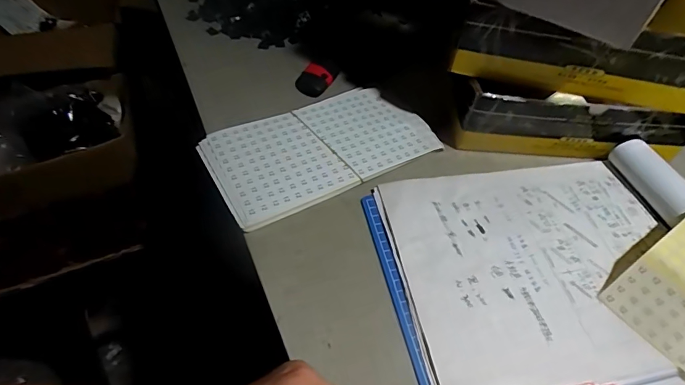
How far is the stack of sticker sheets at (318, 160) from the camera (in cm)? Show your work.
Opposite edges: (223, 199), (417, 114)
Actual span ≈ 22.9 cm
Span in pixels = √((417 - 223)² + (199 - 114)²) = 212 px
Focal length ≈ 410 px
Depth = focal length · actual span / span in pixels = 410 · 22.9 / 212 = 44.3 cm
